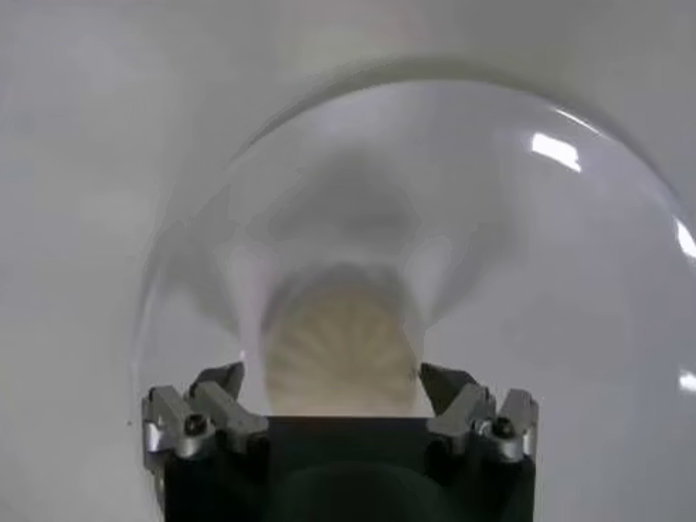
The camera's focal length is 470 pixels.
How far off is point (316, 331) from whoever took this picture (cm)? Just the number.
24.7
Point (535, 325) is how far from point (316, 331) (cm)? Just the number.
12.1
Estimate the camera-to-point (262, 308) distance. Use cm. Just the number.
24.7
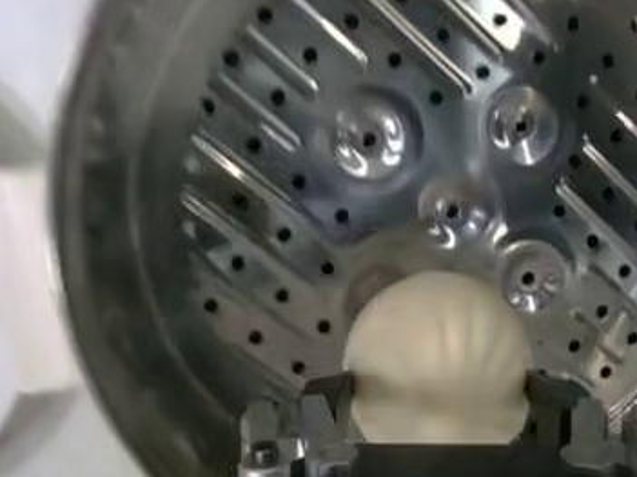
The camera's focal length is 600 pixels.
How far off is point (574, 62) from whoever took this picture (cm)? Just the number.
27.1
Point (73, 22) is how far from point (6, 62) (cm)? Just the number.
4.6
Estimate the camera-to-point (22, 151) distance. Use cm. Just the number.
39.5
